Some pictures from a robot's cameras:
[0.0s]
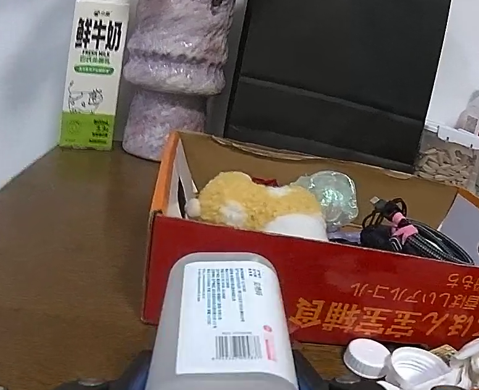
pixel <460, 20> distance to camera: 658 millimetres
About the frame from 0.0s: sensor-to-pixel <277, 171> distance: 475 millimetres
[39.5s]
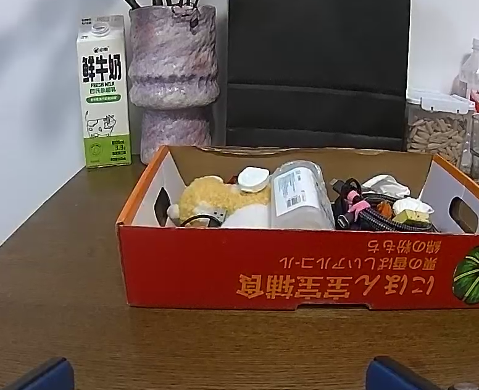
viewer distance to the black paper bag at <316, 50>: 619 millimetres
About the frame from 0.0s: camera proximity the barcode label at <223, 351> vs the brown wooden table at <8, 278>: The barcode label
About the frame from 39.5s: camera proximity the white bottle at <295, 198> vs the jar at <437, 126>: The white bottle
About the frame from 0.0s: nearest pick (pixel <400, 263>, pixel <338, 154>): Pixel <400, 263>
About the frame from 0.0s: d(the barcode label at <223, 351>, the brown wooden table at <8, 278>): 227 millimetres
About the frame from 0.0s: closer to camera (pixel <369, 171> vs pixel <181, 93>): Pixel <369, 171>
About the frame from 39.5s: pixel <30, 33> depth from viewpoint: 735 millimetres
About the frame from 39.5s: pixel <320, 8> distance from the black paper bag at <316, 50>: 62 millimetres
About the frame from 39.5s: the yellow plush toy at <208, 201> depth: 438 millimetres
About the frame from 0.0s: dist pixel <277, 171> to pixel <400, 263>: 234 millimetres
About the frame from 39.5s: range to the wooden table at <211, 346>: 310 millimetres
